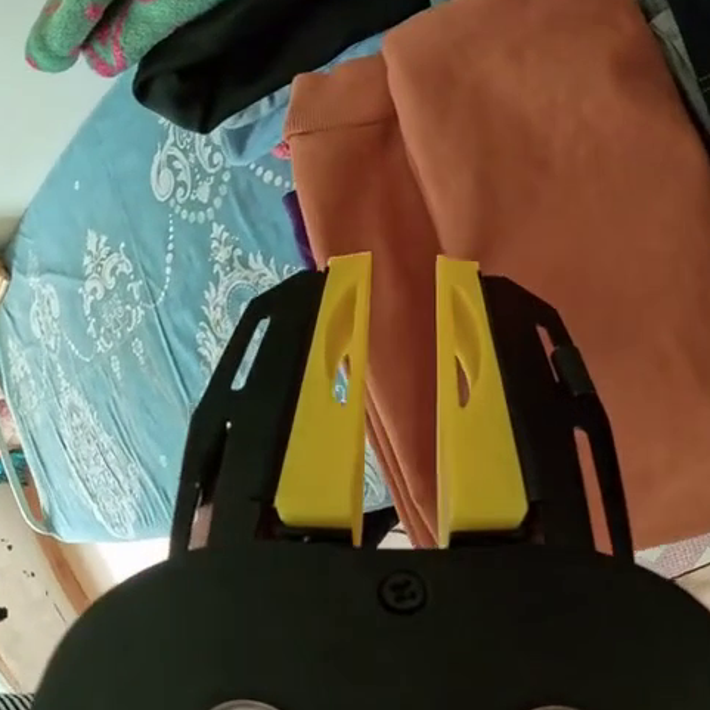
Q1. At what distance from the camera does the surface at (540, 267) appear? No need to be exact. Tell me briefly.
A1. About 27cm.

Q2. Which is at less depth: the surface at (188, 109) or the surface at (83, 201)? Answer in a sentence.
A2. The surface at (188, 109) is nearer the lens.

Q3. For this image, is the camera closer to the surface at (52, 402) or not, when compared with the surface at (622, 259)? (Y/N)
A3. N

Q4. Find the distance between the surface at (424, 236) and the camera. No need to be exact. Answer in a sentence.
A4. The camera is 30cm from the surface at (424, 236).

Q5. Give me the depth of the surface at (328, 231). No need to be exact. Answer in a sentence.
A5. Its depth is about 29cm.

